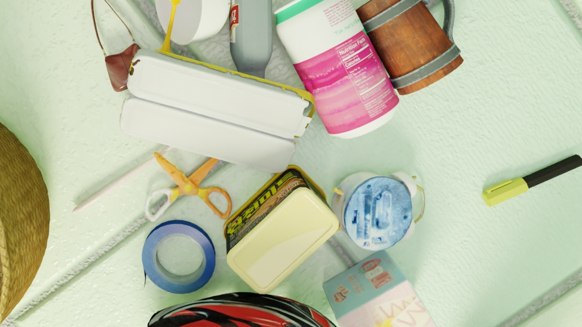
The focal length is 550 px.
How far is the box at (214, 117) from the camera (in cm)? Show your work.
Edge pixels: (127, 82), (303, 133)
Real size parallel to the image plane ≈ 20.9 cm
Size in pixels = sqrt((303 - 127)^2 + (133 - 82)^2) = 183 px
Depth = focal length * real size / size in pixels = 550 * 20.9 / 183 = 62.8 cm
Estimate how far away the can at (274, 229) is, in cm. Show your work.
Edge pixels: (232, 270), (321, 189)
Real size parallel to the image plane ≈ 14.1 cm
Size in pixels = sqrt((321 - 232)^2 + (270 - 189)^2) = 120 px
Depth = focal length * real size / size in pixels = 550 * 14.1 / 120 = 64.6 cm
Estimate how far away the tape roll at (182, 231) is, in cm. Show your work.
Edge pixels: (141, 256), (215, 256)
Real size parallel to the image plane ≈ 9.4 cm
Size in pixels = 215 - 141 = 74 px
Depth = focal length * real size / size in pixels = 550 * 9.4 / 74 = 69.9 cm
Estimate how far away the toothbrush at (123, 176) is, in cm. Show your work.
Edge pixels: (72, 211), (169, 147)
Real size parallel to the image plane ≈ 14.5 cm
Size in pixels = sqrt((169 - 72)^2 + (211 - 147)^2) = 116 px
Depth = focal length * real size / size in pixels = 550 * 14.5 / 116 = 68.8 cm
